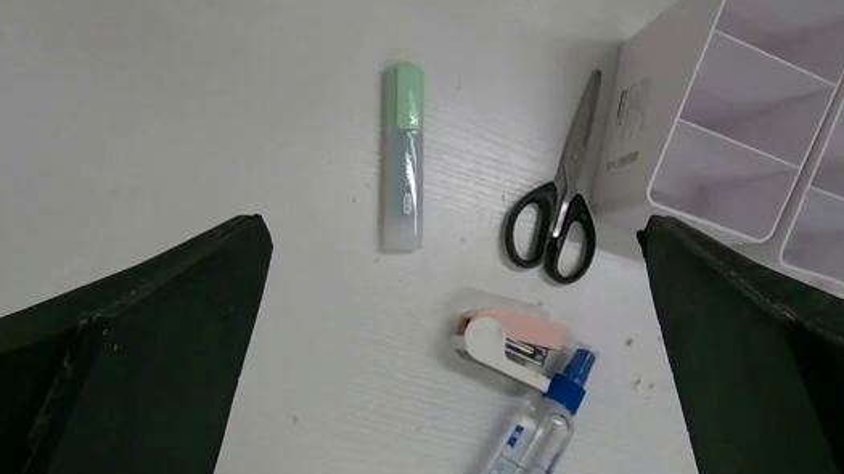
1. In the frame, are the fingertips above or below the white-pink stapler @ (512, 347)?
above
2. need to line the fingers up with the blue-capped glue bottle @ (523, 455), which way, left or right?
right
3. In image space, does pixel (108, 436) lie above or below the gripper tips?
below
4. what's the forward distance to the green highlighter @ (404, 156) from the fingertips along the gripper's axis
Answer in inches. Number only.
6.5
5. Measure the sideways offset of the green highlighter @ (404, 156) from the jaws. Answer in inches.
left by 1.6
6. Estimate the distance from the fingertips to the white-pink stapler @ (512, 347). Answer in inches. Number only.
9.8
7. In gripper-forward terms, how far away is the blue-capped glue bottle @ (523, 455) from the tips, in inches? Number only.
0.8
